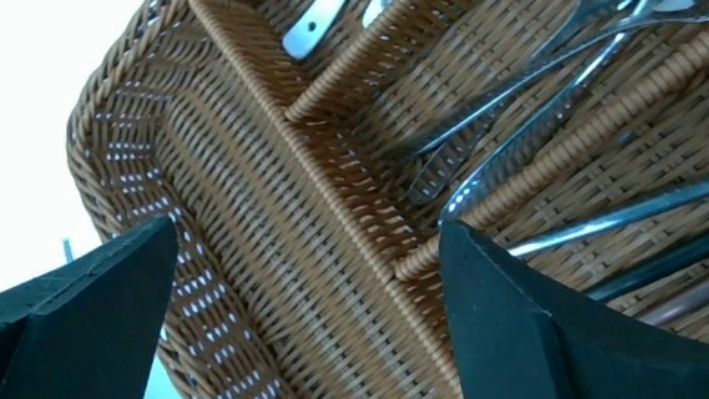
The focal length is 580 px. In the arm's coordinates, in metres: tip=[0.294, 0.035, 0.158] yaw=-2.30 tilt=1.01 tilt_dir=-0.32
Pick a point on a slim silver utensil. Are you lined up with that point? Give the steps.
Slim silver utensil: pixel (687, 192)
Going straight down, the gripper lands at: (476, 206)
Gap right in the image ≈ 0.083 m
Gap up in the image ≈ 0.008 m
Image right, in the arm's axes = (cos(yaw), sin(yaw)) = (cos(-2.30), sin(-2.30)) = (-0.666, -0.746)
Image up, in the arm's axes = (-sin(yaw), cos(yaw)) = (0.746, -0.666)
Move = gap right × image right + gap up × image up = 0.083 × (-0.666, -0.746) + 0.008 × (0.746, -0.666) = (-0.049, -0.067) m
Goal = tip + move = (0.294, 0.035) + (-0.049, -0.067) = (0.245, -0.032) m
Distance to move = √((-0.049)² + (-0.067)²) = 0.083 m
Lined up (within 0.02 m)? 0.083 ≥ 0.02, so no
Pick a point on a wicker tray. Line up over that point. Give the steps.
Wicker tray: pixel (306, 343)
Going straight down, the gripper lands at: (476, 206)
Gap right in the image ≈ -0.093 m
Gap up in the image ≈ -0.078 m
Image right, in the arm's axes = (cos(yaw), sin(yaw)) = (cos(-2.30), sin(-2.30)) = (-0.666, -0.746)
Image up, in the arm's axes = (-sin(yaw), cos(yaw)) = (0.746, -0.666)
Move = gap right × image right + gap up × image up = -0.093 × (-0.666, -0.746) + (-0.078) × (0.746, -0.666) = (0.004, 0.121) m
Goal = tip + move = (0.294, 0.035) + (0.004, 0.121) = (0.298, 0.156) m
Distance to move = √(0.004² + 0.121²) = 0.121 m
Already lined up (within 0.02 m)? 0.121 ≥ 0.02, so no
